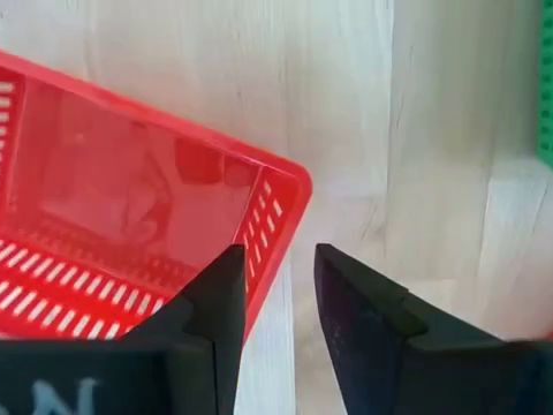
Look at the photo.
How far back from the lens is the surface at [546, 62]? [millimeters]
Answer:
Close to 162 mm.
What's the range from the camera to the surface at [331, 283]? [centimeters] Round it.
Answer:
That's 9 cm.
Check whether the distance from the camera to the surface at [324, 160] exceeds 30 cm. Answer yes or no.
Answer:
no
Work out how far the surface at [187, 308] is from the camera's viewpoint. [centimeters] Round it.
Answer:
7 cm from the camera.
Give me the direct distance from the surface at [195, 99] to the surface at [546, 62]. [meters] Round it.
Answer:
Looks like 0.15 m.
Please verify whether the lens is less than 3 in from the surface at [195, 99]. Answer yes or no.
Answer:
no
